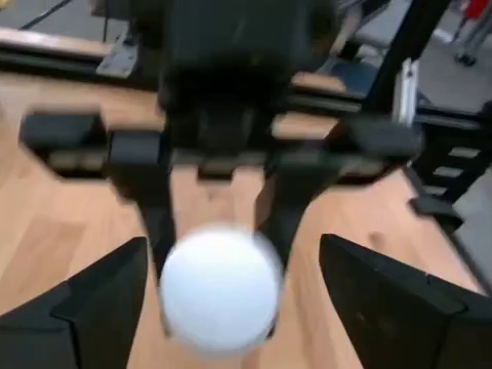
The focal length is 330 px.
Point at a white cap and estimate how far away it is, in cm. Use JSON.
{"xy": [221, 272], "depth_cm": 9.7}
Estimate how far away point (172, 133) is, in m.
0.160
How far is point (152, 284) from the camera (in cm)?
26.7
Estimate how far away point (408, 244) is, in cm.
33.9
